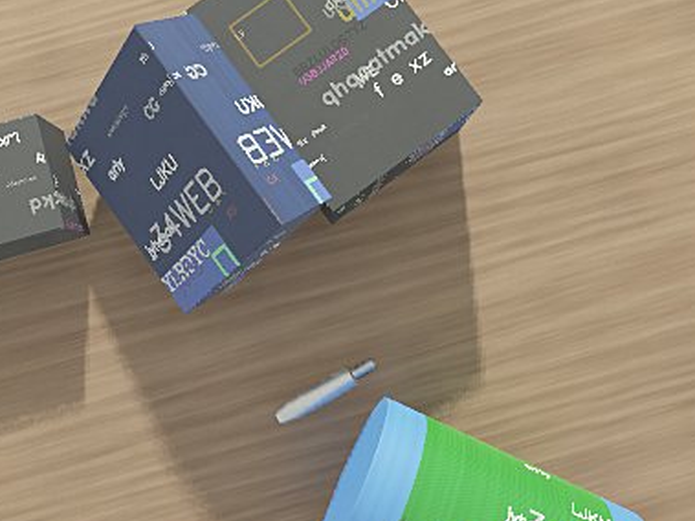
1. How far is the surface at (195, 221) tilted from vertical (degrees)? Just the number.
45
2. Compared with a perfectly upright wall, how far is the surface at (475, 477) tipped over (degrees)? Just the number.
44
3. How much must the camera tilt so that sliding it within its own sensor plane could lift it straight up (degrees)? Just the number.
87
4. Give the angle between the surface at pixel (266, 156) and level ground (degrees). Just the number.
45
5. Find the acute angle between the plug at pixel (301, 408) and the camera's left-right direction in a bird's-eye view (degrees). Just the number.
30
